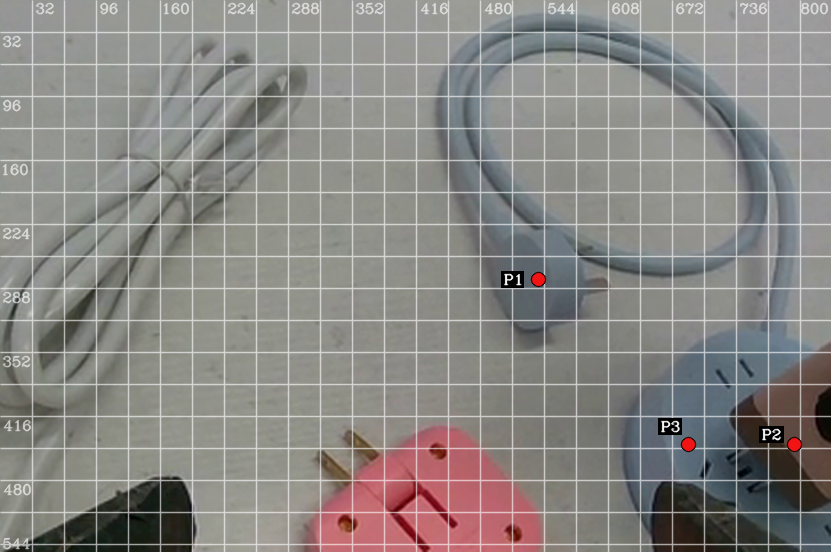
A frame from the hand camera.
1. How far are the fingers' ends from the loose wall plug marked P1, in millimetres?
Approximately 183mm.
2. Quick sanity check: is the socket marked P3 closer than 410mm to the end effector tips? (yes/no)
Yes.
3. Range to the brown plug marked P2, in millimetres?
Approximately 263mm.
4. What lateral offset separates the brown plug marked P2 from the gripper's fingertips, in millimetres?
Right 110mm.
